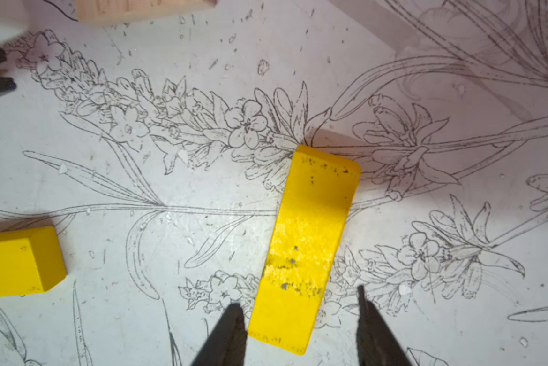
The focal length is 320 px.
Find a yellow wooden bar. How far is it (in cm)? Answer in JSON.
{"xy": [324, 177], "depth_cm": 13.6}
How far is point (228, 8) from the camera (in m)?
0.144
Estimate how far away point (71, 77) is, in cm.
16.0
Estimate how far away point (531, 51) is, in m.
0.131
